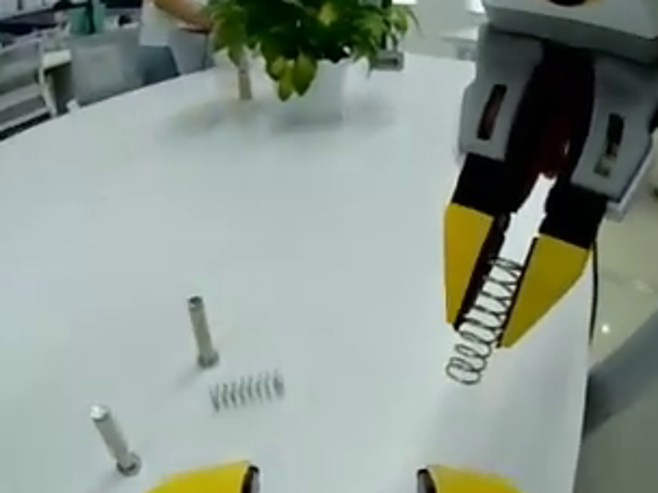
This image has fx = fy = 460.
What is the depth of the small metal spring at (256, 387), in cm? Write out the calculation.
Actual span ≈ 5.4 cm
Edges: (210, 397), (285, 382)
Span in the image = √((285 - 210)² + (397 - 382)²) = 76 px
Depth = focal length × actual span / span in the image = 460 × 5.4 / 76 = 32.7 cm
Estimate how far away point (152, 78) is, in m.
1.432
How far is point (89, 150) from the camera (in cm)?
74.2
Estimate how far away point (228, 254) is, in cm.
45.8
